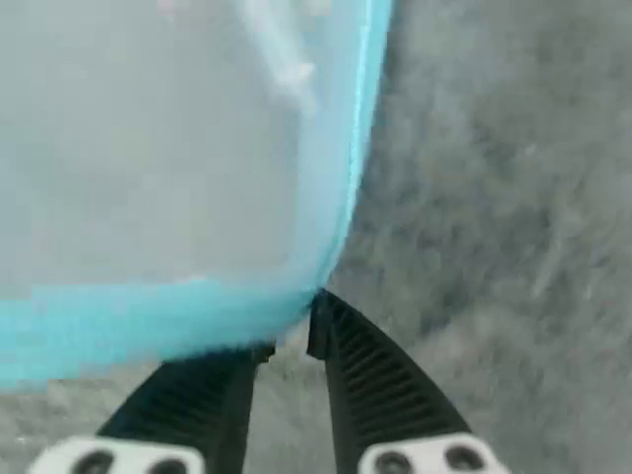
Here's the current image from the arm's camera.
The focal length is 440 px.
Measure the straight-line distance from the spot at pixel column 547, row 33 to the spot at pixel column 491, row 286. Use inches.
3 in.
What's the distance to the spot at pixel column 400, row 441 from the camera position?
A. 3 in B. 2 in
A
What's the camera depth reading for the spot at pixel column 547, row 33?
A. 6 in B. 9 in
A
Which object has the greater depth, the spot at pixel column 374, row 411 or the spot at pixel column 233, row 218?
A. the spot at pixel column 233, row 218 B. the spot at pixel column 374, row 411
A
